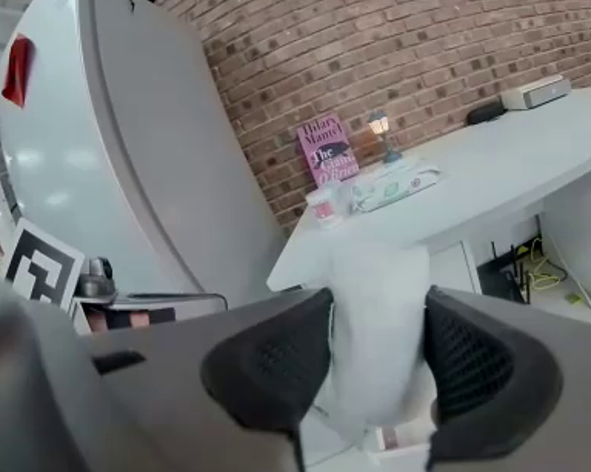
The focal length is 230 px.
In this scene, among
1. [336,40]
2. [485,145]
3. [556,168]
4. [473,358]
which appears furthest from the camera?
[336,40]

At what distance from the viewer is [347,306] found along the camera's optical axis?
0.107m

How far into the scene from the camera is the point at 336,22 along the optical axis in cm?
61.9

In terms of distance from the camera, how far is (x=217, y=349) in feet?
0.216

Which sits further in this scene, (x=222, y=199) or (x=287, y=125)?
(x=287, y=125)

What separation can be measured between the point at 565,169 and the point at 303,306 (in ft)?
1.378

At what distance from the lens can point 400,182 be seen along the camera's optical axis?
40.3cm

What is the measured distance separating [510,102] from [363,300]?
992 millimetres

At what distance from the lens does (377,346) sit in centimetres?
10.2

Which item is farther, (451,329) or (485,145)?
(485,145)

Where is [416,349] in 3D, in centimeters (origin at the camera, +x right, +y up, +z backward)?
(5.2, -5.7, -10.0)

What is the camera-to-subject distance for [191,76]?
645 millimetres

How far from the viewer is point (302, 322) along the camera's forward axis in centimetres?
9.5

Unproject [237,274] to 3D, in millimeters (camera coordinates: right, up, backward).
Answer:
(-146, -97, -631)

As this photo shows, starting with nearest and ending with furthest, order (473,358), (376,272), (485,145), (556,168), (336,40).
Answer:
(473,358)
(376,272)
(556,168)
(485,145)
(336,40)

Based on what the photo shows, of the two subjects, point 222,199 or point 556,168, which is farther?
point 222,199

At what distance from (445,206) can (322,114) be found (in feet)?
2.095

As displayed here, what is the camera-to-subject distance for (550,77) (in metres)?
0.405

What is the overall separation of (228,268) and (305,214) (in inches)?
9.42

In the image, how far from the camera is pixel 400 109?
2.320 ft

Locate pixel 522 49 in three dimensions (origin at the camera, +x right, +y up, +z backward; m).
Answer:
(0.876, 0.738, -0.437)

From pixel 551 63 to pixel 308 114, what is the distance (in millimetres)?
1136

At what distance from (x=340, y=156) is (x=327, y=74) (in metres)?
0.313
